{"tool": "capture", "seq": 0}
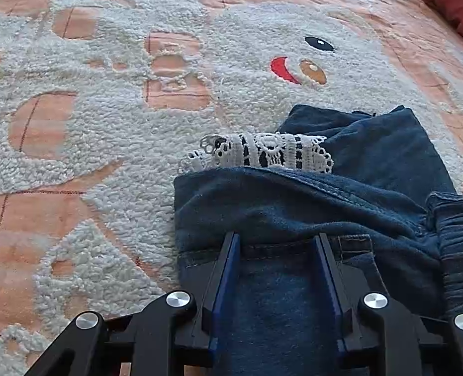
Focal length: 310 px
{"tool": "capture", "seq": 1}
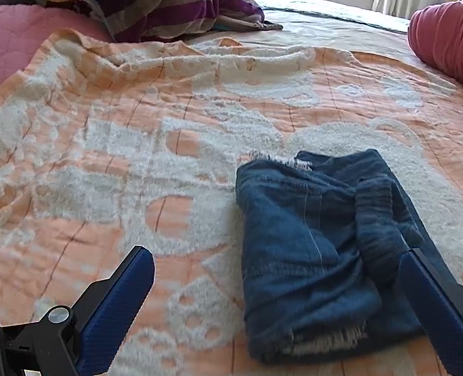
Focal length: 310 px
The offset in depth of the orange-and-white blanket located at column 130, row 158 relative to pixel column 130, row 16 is -7.2 inches.
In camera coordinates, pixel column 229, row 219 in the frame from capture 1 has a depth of 11.7 inches.
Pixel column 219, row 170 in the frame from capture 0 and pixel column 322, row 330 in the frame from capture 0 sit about 3.0 inches from each other.
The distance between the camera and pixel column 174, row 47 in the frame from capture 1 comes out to 21.5 inches.
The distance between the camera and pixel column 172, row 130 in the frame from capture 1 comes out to 15.9 inches.
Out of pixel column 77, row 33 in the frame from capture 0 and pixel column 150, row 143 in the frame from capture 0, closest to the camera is pixel column 150, row 143 in the frame from capture 0.
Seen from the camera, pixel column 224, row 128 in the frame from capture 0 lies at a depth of 7.5 inches.
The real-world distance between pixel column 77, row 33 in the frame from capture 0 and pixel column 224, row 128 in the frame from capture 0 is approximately 6.4 inches.
